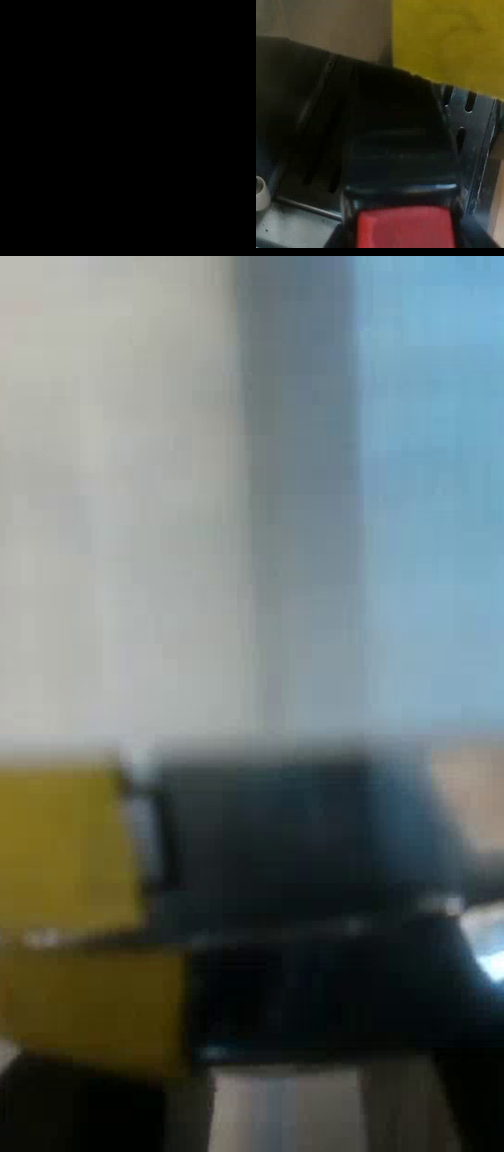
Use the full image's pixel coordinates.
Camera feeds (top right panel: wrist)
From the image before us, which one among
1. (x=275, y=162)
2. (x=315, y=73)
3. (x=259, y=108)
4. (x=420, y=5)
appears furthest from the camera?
(x=315, y=73)

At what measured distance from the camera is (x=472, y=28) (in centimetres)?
8.3

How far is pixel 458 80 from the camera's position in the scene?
0.093m

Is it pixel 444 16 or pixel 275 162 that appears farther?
pixel 275 162

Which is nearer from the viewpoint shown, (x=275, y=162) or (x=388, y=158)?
(x=388, y=158)

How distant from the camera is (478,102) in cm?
29.6

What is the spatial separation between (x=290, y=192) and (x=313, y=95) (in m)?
0.066

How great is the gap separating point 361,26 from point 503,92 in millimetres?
31

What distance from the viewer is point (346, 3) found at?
89 millimetres

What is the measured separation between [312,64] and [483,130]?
0.114m

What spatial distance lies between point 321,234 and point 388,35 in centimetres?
18.4

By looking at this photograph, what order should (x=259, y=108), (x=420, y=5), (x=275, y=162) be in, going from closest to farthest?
(x=420, y=5)
(x=259, y=108)
(x=275, y=162)

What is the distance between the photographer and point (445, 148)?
0.095 metres

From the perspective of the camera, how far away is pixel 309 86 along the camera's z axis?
289 mm

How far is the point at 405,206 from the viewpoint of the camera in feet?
0.293

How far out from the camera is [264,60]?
0.218 m

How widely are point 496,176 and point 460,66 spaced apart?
7.78 inches

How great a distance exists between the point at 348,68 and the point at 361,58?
0.208 m

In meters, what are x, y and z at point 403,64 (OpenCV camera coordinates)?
(0.005, -0.012, 0.096)

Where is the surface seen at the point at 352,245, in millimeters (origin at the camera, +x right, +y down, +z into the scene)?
(-6, 28, 103)

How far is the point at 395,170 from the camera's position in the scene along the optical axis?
0.299 ft

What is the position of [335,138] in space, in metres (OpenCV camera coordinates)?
(-0.028, 0.009, 0.281)

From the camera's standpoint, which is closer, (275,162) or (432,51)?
(432,51)
